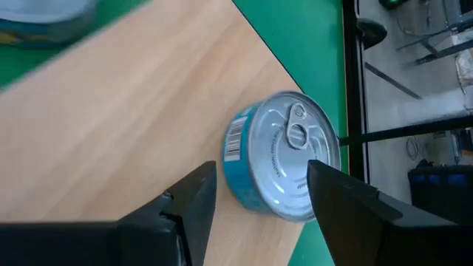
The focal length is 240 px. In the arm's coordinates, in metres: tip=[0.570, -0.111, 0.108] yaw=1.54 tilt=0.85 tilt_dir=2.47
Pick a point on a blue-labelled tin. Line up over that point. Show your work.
Blue-labelled tin: at (279, 134)
Going straight down, the gripper lands at: (200, 183)
Gap right in the picture ≈ 0.040 m
Gap up in the picture ≈ 0.031 m
Picture right, in the arm's axes = (cos(yaw), sin(yaw)) = (cos(1.54), sin(1.54)) = (0.031, 1.000)
Picture up, in the arm's axes = (-sin(yaw), cos(yaw)) = (-1.000, 0.031)
Move = gap right * picture right + gap up * picture up = 0.040 * (0.031, 1.000) + 0.031 * (-1.000, 0.031) = (-0.030, 0.041) m
Target = tip + move = (0.570, -0.111) + (-0.030, 0.041) = (0.540, -0.070) m
Distance to move = sqrt((-0.030)^2 + 0.041^2) = 0.051 m
Lined up before moving (within 0.02 m)? 0.051 >= 0.02, so no
